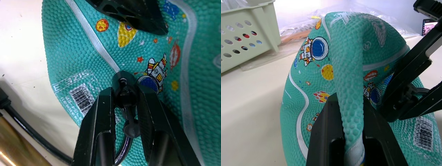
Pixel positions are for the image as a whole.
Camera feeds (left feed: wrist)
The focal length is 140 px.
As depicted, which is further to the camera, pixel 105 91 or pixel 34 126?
pixel 34 126

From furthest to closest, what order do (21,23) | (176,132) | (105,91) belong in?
(21,23)
(105,91)
(176,132)

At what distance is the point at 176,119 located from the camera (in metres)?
0.07

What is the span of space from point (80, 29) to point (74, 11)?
1.2cm

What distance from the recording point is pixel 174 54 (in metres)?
0.08

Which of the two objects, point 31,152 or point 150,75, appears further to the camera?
point 31,152

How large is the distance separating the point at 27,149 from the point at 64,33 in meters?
0.14

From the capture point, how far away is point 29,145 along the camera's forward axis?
155 mm

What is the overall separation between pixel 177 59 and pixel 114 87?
0.04m

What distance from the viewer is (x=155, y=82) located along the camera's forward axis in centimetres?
10.6

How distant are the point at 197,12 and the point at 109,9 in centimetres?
4.7

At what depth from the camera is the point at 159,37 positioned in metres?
0.10

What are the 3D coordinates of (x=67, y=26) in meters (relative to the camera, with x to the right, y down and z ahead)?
(-0.032, -0.041, 0.099)

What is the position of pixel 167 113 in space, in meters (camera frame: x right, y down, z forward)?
(0.030, 0.017, 0.069)

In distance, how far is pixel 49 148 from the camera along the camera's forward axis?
0.536 feet

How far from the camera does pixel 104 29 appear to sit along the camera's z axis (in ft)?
0.32

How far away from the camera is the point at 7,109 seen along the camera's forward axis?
0.15m

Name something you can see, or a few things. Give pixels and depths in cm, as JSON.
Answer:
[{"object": "black fitting", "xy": [123, 92], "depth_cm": 8.9}, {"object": "barcode label", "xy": [77, 94], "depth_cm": 11.1}]
